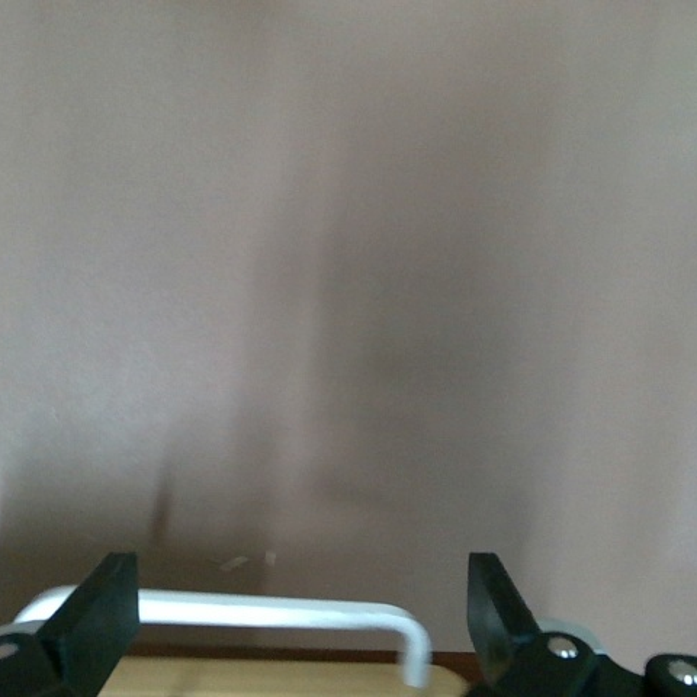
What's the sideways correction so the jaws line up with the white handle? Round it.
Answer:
Roughly 7 centimeters left.
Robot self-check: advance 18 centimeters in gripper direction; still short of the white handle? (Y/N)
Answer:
N.
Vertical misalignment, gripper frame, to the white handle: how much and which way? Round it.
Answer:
Offset is 6 centimeters down.
